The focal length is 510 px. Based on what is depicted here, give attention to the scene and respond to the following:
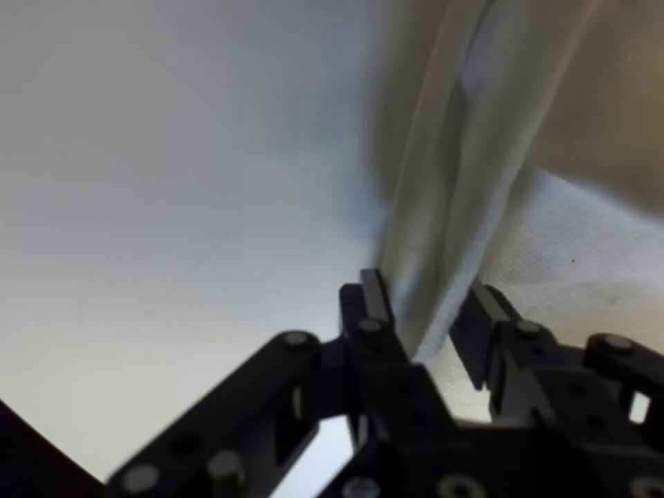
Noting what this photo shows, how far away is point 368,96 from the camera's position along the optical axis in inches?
6.50

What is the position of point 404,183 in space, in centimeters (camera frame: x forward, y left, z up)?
(16.5, -2.3, 2.1)

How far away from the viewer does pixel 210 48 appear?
0.165 metres

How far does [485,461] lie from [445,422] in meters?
0.012

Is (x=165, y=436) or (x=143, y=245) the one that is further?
(x=143, y=245)

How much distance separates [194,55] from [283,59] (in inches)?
1.18

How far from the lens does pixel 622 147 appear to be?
0.154 metres

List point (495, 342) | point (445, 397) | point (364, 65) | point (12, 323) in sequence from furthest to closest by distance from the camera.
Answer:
point (12, 323), point (445, 397), point (364, 65), point (495, 342)

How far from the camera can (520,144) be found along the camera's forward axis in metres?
0.149

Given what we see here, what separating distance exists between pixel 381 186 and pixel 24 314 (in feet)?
0.576

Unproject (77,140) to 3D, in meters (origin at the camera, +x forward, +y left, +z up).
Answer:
(0.187, 0.094, 0.040)

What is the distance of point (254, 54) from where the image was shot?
0.164 metres

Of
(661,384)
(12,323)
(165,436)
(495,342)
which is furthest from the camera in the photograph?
(12,323)

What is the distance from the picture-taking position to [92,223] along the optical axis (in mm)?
204

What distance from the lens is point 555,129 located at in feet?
0.514

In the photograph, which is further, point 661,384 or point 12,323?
point 12,323

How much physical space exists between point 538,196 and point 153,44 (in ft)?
0.448

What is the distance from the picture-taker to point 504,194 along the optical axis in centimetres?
15.7

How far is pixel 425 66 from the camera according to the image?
158 millimetres

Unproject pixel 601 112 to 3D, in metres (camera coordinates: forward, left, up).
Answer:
(0.152, -0.080, 0.041)

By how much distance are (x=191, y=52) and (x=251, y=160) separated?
0.040m

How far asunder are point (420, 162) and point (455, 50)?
3.3 cm
